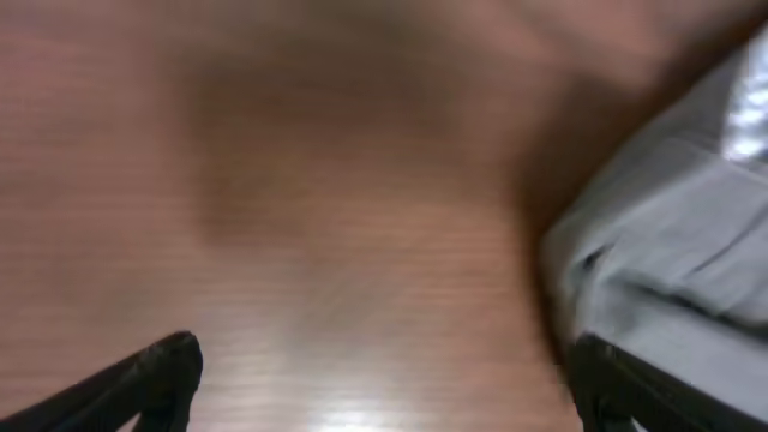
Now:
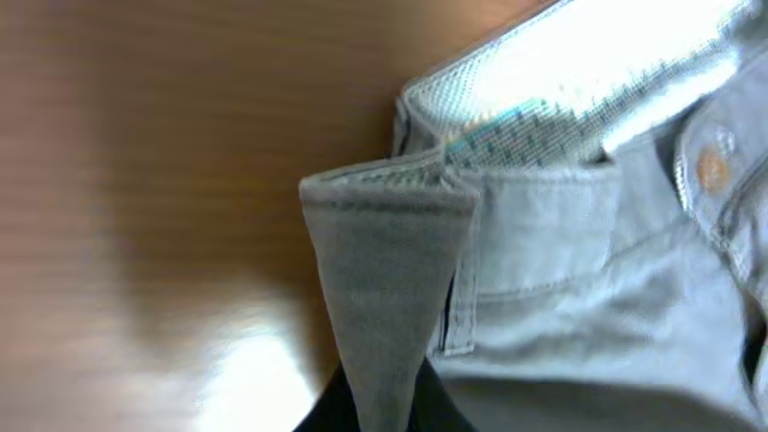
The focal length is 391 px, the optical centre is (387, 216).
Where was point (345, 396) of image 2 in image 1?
on the gripper
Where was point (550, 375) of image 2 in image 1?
hidden
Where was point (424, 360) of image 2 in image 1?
on the gripper
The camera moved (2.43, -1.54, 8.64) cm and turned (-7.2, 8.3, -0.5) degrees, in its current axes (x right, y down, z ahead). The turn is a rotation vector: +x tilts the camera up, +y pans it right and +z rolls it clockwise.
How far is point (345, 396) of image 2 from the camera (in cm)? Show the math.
Same point in image 1: it moves with the camera, so can't triangulate
Estimated depth ≈ 6.3 cm
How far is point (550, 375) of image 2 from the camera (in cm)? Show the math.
Same point in image 1: hidden, so can't triangulate
Estimated depth ≈ 16.0 cm
